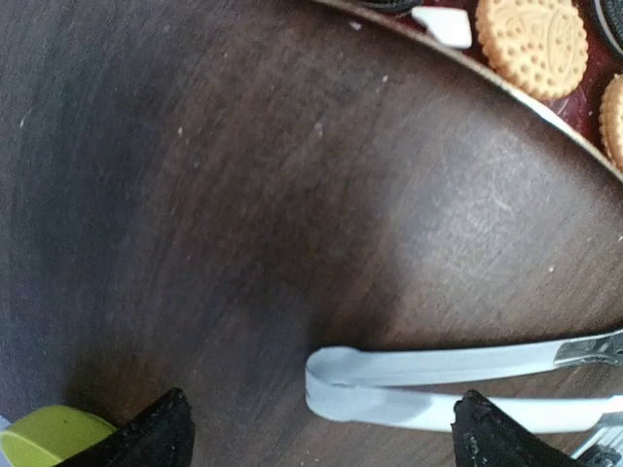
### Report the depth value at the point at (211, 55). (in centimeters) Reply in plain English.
The point at (211, 55) has a depth from the camera of 9.8cm.

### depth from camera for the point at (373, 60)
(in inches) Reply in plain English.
The estimated depth of the point at (373, 60) from the camera is 3.9in.

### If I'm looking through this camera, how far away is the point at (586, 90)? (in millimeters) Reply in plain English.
In camera coordinates, the point at (586, 90) has a depth of 93mm.

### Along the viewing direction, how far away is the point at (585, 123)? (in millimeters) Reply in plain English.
The camera is separated from the point at (585, 123) by 97mm.

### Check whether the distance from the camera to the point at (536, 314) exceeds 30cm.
Nope

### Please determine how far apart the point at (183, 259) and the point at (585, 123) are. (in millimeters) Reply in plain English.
The point at (183, 259) and the point at (585, 123) are 172mm apart.

